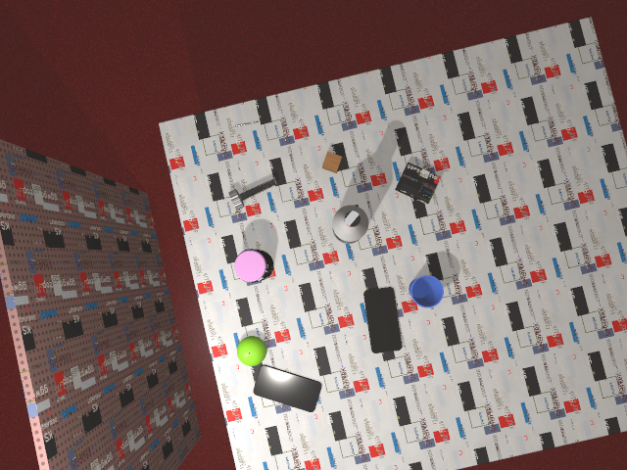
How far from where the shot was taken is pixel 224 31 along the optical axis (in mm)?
2277

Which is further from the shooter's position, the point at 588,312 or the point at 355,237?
the point at 588,312

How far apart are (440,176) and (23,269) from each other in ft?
3.199

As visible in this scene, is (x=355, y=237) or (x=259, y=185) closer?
(x=355, y=237)

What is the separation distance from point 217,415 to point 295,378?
1.015m

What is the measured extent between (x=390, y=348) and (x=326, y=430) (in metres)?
0.250

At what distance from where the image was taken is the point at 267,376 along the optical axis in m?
1.325

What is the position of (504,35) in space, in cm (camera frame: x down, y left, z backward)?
(-80.8, -77.2, -223.5)

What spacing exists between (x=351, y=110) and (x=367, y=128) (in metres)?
0.062

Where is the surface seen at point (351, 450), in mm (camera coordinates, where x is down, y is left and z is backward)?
(516, -90, -1318)

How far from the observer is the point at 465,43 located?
2239mm

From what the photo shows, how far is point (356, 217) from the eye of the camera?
1043 mm

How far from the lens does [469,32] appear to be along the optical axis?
7.351ft

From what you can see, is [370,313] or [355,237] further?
[370,313]

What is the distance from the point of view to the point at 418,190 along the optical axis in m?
1.312

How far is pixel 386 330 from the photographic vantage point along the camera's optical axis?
1.321 meters

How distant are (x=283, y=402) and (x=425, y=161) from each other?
678 mm

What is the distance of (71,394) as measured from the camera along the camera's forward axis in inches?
51.18

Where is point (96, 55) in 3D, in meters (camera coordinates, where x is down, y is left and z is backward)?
(-0.747, 0.902, -2.292)

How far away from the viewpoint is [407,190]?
1313 mm

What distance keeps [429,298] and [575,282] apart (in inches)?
14.10
